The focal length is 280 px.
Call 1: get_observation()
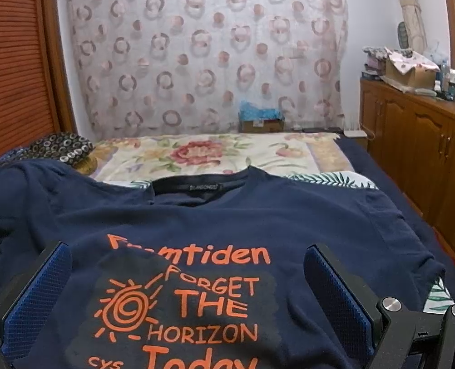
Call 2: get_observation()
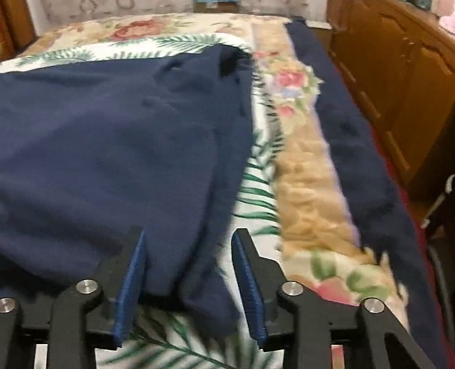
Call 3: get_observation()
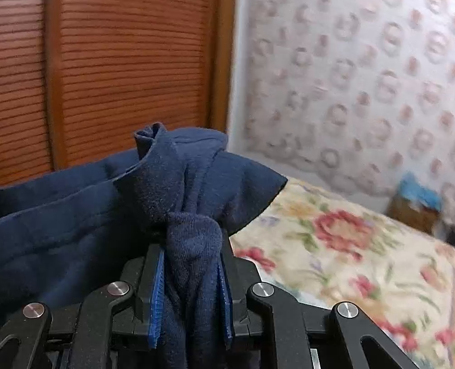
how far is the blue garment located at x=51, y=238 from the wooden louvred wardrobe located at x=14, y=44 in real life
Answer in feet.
2.5 feet
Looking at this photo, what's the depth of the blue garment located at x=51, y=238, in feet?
0.4 feet
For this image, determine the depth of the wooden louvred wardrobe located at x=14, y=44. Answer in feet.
1.7 feet
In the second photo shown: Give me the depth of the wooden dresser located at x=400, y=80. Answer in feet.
3.6 feet
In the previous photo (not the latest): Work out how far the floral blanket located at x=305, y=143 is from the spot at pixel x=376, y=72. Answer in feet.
3.5 feet
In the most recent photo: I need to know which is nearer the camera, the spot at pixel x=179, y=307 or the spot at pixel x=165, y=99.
the spot at pixel x=179, y=307
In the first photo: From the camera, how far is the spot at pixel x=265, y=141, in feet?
4.8 feet
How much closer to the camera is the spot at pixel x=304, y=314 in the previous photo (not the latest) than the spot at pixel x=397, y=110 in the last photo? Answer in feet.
4.8 feet
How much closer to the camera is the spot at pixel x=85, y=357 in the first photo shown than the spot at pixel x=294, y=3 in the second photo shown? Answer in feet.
5.2 feet
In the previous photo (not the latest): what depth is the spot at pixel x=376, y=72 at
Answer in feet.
4.3 feet
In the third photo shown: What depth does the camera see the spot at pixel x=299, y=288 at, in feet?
2.5 feet
